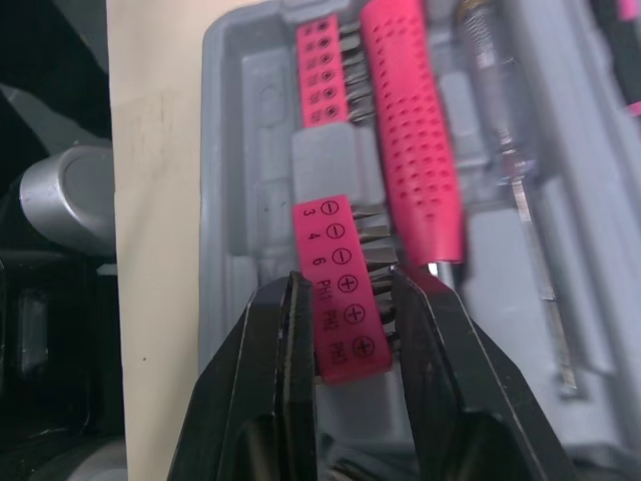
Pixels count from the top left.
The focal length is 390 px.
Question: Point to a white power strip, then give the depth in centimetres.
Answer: no white power strip visible

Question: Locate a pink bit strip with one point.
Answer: (331, 252)

